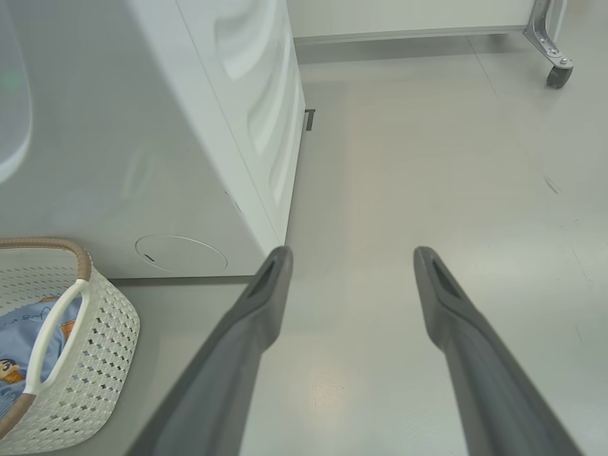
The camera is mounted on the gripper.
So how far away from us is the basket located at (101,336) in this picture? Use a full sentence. The basket located at (101,336) appears at a camera distance of 36.5 cm.
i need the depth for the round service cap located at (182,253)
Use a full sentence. In this image, the depth of the round service cap located at (182,253) is roughly 40.2 cm.
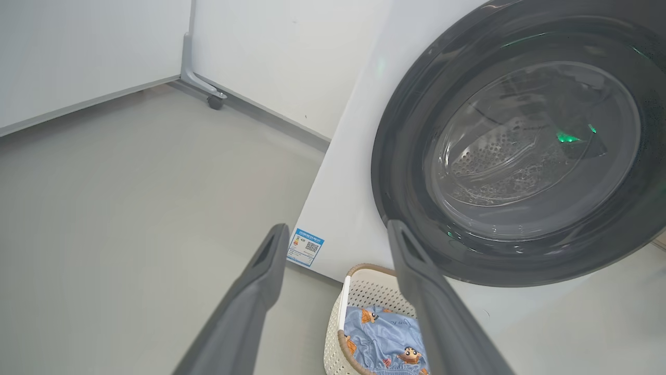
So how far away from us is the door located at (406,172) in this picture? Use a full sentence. The door located at (406,172) appears at a camera distance of 41.6 cm.
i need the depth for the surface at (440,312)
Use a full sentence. In this image, the depth of the surface at (440,312) is roughly 6.9 cm.
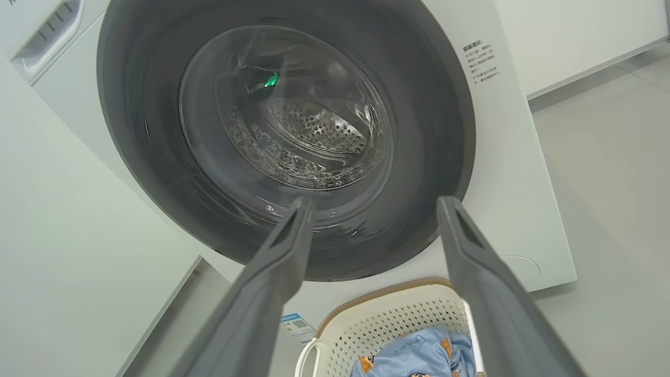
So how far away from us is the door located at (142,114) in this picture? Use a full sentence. The door located at (142,114) appears at a camera distance of 41.4 cm.
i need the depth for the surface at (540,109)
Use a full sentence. In this image, the depth of the surface at (540,109) is roughly 94.7 cm.
